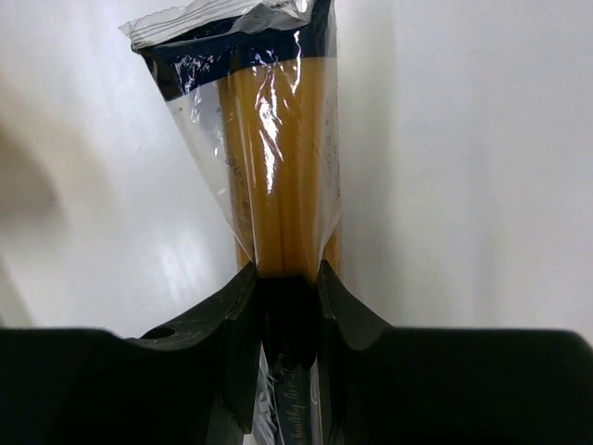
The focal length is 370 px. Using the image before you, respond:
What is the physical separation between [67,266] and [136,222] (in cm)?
4.5

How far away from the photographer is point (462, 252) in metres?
0.177

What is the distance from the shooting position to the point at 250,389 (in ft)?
0.357

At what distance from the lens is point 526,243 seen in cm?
17.5

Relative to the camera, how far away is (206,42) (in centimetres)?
10.4

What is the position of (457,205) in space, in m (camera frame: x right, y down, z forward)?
(0.071, -0.007, 0.170)

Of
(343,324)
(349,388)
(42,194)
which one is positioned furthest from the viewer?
(42,194)

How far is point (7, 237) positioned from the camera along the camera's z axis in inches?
6.97

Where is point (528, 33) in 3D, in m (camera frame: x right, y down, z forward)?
(0.092, -0.076, 0.147)

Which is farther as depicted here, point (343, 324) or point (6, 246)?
point (6, 246)

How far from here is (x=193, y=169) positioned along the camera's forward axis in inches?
6.53

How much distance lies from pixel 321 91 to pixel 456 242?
0.351 feet

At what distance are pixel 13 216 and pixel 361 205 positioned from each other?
16.7cm

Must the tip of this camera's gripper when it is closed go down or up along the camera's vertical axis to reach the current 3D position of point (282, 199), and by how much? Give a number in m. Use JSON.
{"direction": "up", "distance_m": 0.025}

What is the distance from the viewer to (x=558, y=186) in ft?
0.547

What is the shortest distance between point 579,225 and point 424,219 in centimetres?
7.5

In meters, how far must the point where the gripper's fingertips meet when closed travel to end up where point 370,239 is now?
0.047

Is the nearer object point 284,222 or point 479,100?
point 284,222

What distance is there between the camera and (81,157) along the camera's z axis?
165mm

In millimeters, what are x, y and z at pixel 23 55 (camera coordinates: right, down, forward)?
(-118, -69, 152)

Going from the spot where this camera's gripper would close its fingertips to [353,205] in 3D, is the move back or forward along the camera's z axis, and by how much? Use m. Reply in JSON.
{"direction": "forward", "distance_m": 0.021}

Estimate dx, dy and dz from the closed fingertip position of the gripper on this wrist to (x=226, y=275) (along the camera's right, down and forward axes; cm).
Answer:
(-3.3, 0.9, 3.3)

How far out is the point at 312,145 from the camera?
0.112m

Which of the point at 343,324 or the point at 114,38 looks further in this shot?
the point at 114,38

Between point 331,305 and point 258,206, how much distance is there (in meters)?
0.038

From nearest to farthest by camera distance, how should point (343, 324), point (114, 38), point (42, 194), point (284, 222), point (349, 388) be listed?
1. point (349, 388)
2. point (343, 324)
3. point (284, 222)
4. point (114, 38)
5. point (42, 194)

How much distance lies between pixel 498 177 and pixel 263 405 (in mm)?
140
